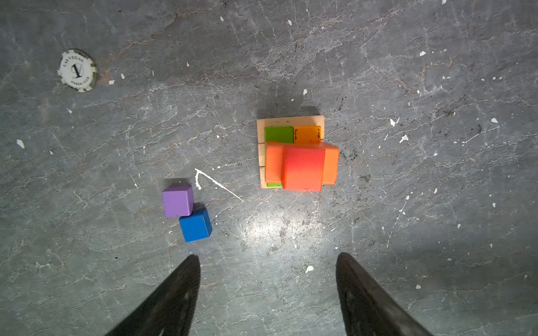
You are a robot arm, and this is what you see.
| measured fingertip distance to the red block | 6.9 cm |
| estimated depth of the poker chip | 20.3 cm |
| lateral gap to the poker chip | 20.3 cm to the left |
| the purple cube located at x=177, y=200 offset left or right | 10.4 cm to the left |
| the blue cube located at x=195, y=226 horizontal offset from tool tip | 8.5 cm to the left |
| EE vertical move in image to aim at the poker chip | Up |
